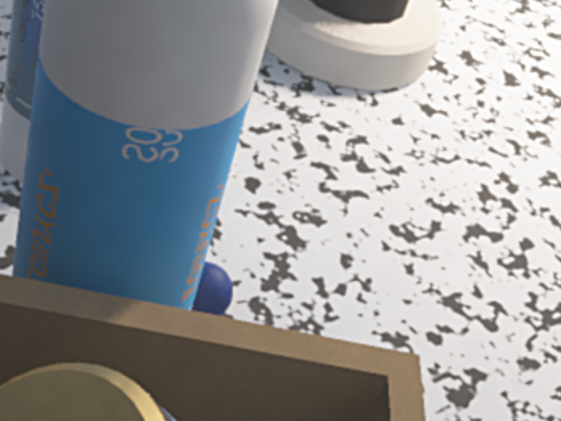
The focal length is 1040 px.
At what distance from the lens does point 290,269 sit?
525 millimetres

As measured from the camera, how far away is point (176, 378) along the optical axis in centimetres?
39.1

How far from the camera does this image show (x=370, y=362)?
38.9 centimetres

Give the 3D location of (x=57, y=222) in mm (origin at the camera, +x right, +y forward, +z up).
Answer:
(-80, 374, -4)

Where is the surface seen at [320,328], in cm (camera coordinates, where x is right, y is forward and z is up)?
(1.9, 50.0, -5.6)

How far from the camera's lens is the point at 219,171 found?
37.2cm

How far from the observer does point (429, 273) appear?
1.800 ft

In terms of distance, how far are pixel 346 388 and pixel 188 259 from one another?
0.076 m

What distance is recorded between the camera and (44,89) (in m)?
0.350

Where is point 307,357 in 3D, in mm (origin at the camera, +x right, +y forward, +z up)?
(10, 383, -54)

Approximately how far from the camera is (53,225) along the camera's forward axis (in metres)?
0.375

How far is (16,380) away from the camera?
32.1cm

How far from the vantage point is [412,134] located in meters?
0.641
